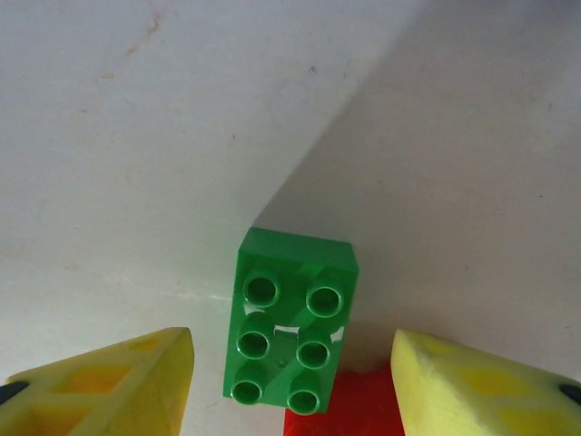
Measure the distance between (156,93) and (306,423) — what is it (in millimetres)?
105

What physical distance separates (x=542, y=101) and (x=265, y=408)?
13.0 centimetres

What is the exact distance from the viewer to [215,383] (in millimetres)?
127

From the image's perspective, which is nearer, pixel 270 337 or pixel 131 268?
pixel 270 337

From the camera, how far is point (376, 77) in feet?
0.310

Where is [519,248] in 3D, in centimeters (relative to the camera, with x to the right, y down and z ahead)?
(6.9, 0.9, 10.6)

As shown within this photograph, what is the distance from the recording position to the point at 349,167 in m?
0.102

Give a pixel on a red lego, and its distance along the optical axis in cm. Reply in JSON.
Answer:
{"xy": [336, 404], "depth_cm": 10.8}

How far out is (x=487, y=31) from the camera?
0.294 feet

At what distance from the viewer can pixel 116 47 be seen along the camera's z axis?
0.315ft

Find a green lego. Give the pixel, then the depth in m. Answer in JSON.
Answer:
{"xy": [292, 327], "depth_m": 0.095}

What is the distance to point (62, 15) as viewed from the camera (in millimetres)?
94

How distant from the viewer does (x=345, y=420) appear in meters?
0.103

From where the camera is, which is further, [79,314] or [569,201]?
[79,314]

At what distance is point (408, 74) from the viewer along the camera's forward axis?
9.4 cm

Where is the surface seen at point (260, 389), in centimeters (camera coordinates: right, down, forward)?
(-0.8, 4.7, 9.7)

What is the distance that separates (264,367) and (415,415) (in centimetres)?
4.0

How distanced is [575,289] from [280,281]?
3.63 inches
